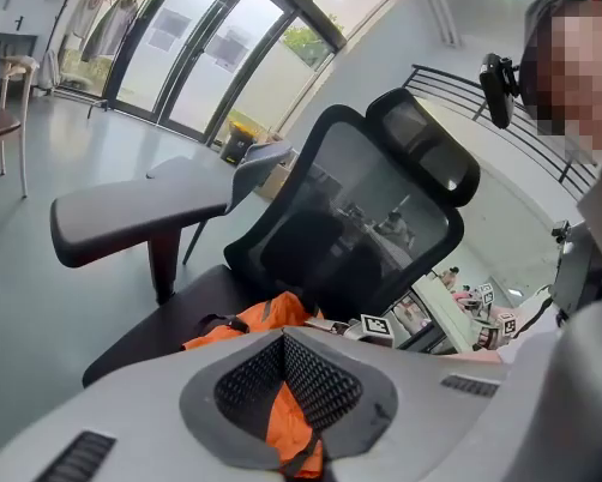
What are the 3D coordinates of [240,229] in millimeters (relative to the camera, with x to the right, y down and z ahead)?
(-522, -99, 1500)

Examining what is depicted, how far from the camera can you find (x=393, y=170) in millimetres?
449

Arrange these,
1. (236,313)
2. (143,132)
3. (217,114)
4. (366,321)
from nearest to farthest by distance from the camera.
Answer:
(366,321), (236,313), (143,132), (217,114)

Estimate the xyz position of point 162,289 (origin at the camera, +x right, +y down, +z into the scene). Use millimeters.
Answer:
(-282, 102, 303)

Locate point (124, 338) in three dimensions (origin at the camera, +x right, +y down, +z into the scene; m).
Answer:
(-0.301, 0.174, 0.205)

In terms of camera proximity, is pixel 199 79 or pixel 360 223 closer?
pixel 360 223

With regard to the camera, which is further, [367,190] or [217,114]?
[217,114]

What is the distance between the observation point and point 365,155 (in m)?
0.442

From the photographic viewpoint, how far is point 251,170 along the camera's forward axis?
0.641m

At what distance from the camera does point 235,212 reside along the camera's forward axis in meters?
1.633

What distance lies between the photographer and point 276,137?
2.391 meters

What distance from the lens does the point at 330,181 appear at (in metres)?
0.453

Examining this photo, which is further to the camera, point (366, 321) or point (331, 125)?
point (331, 125)

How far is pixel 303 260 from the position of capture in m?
0.492

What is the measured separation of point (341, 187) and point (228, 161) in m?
2.625

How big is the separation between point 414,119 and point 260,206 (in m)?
1.879

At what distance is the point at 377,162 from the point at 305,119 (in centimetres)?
282.6

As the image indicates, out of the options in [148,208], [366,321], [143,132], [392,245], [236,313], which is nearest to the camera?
[148,208]

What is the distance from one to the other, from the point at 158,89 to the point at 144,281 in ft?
8.586

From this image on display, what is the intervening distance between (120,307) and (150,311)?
0.135 meters

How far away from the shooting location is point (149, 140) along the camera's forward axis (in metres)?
1.496

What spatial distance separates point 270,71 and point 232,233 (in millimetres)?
2613

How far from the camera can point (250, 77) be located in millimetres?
2001
